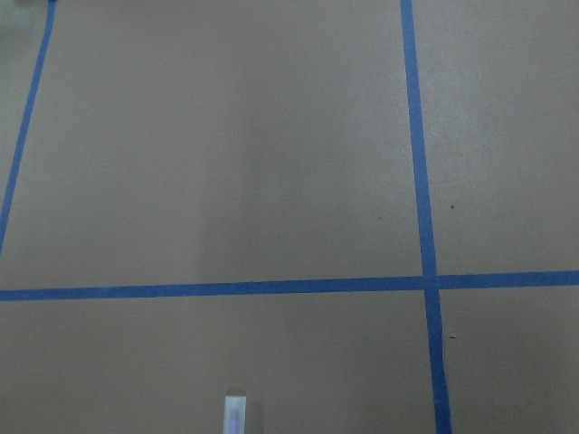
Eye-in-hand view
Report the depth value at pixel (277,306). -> 32.6 centimetres
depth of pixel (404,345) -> 29.7 centimetres
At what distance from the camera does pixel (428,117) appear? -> 34.7 centimetres
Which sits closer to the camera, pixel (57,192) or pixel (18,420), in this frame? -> pixel (18,420)
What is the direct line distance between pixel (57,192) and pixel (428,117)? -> 35.4 centimetres
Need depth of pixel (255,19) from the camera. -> 42.1 centimetres
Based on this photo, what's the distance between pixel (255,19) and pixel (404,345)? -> 33.7 centimetres
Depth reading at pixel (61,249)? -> 38.8 centimetres
